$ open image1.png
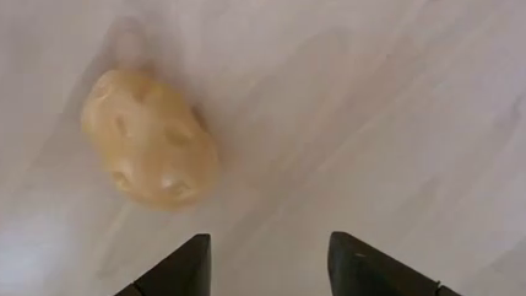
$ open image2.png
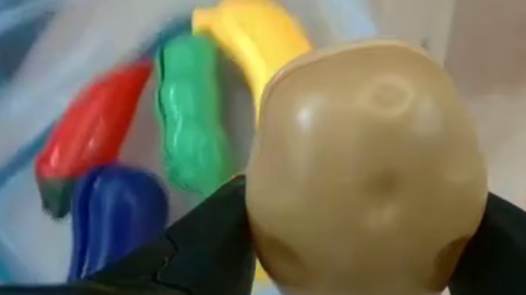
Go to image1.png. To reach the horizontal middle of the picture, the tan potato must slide right.
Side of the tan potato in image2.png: right.
